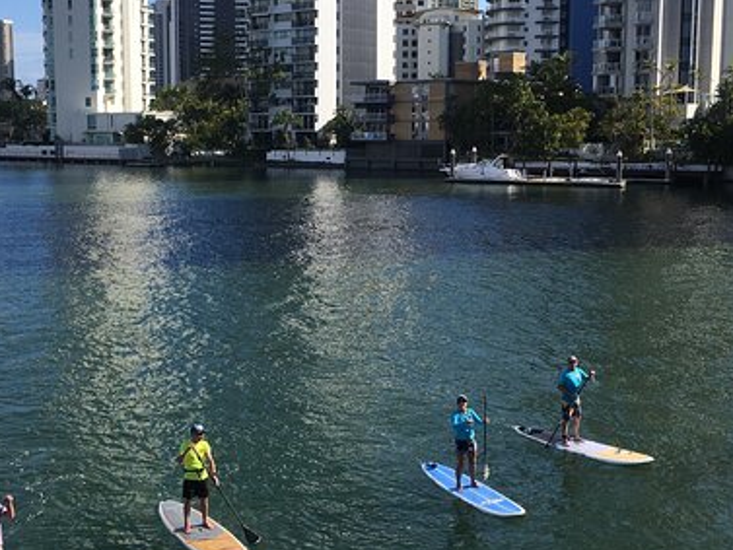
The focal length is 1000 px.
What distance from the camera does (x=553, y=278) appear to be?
60.6 meters

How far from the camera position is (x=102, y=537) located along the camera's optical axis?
2316 cm

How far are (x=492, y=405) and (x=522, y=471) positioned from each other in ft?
20.9

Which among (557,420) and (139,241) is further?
(139,241)

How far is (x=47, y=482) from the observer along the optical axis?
26.2 meters

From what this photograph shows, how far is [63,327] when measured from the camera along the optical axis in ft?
149

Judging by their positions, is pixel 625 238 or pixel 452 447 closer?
pixel 452 447

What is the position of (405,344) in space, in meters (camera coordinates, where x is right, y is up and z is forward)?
(1.62, -2.99, 43.03)

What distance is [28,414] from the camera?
3200cm

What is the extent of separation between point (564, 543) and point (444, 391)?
12.3 metres

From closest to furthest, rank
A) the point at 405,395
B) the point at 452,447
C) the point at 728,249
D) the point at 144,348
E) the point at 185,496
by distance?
the point at 185,496 < the point at 452,447 < the point at 405,395 < the point at 144,348 < the point at 728,249

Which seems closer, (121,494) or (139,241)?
(121,494)

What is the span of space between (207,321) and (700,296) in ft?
87.2

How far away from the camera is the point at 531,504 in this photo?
1024 inches

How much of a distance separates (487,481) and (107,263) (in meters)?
44.6

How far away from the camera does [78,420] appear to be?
104ft

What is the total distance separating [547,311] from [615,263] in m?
18.5

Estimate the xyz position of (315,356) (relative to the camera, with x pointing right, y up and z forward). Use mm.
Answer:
(-2088, -3344, 40849)

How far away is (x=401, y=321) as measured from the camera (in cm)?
4786

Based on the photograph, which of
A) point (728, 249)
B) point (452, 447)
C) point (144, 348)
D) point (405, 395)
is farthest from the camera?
point (728, 249)

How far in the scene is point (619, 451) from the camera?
29406 mm

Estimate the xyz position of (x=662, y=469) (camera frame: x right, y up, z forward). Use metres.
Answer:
(8.10, -5.36, 28.53)

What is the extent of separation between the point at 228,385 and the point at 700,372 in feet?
59.0
